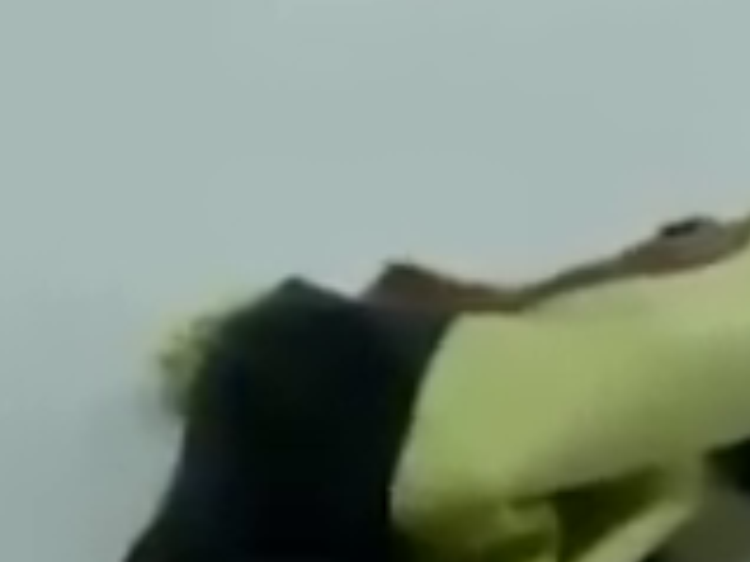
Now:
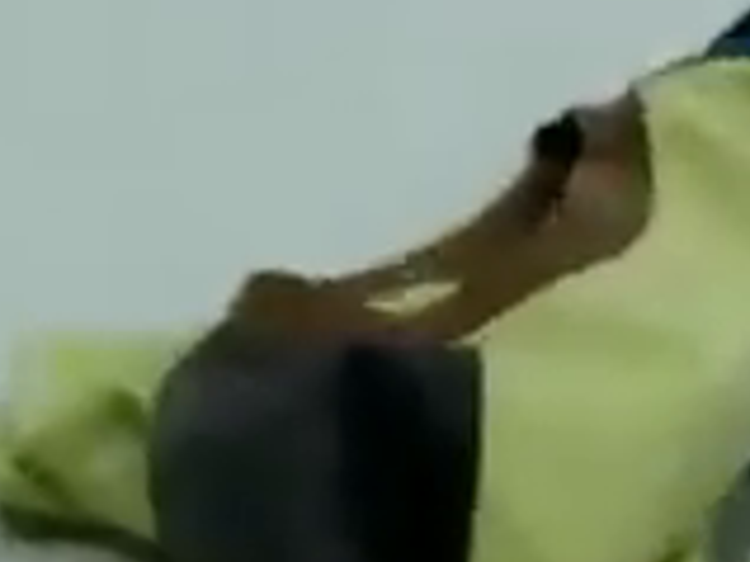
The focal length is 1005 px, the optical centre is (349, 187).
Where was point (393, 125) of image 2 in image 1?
[567, 197]
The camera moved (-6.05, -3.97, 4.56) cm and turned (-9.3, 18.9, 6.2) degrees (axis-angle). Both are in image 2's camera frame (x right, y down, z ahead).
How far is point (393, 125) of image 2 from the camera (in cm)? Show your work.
Same point in image 1: (567, 197)
Lens distortion: small
With the camera's turn undone = (567, 197) rotated by (9.3, -18.9, -6.2) degrees = (223, 27)
Shift in x = 223 - 393 = -170 px
Pixels from centre = 223 - 349 = -126 px
Depth = (focal length * move right - pixels from centre * move ahead) / shift = (1005 * (-6.05) - (-126) * 4.56) / (-170) = (-6080.25 - (-574.56)) / (-170) = -5505.69 / (-170) = 32.4 cm
